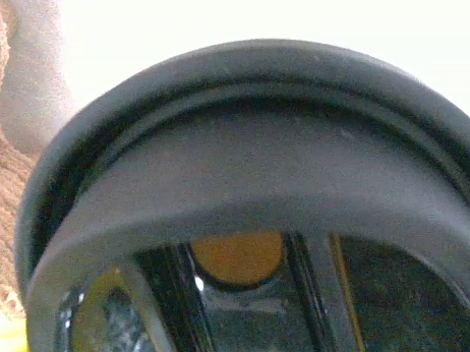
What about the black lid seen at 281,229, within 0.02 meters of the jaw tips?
No
